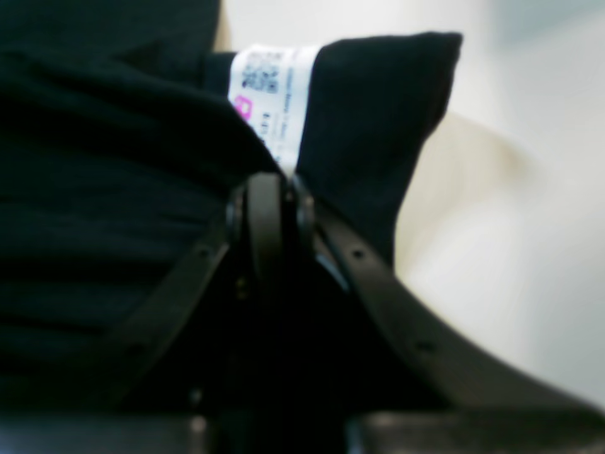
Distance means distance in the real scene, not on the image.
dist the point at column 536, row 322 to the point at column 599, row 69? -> 11.7 cm.
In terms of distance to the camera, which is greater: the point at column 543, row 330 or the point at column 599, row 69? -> The point at column 599, row 69.
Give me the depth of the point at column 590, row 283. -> 12.1 cm.
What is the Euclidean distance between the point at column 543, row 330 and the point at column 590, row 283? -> 2.4 cm.
